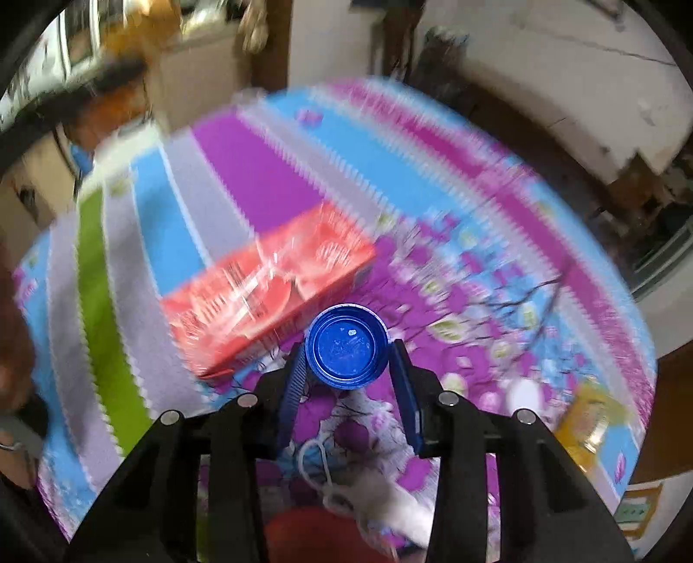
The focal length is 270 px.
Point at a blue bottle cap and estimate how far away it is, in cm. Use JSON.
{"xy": [347, 337], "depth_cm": 12.4}
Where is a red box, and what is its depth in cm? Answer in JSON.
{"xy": [265, 292], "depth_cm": 14.3}
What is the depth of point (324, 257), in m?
0.158
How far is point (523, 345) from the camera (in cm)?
18.8
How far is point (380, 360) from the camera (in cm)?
11.9
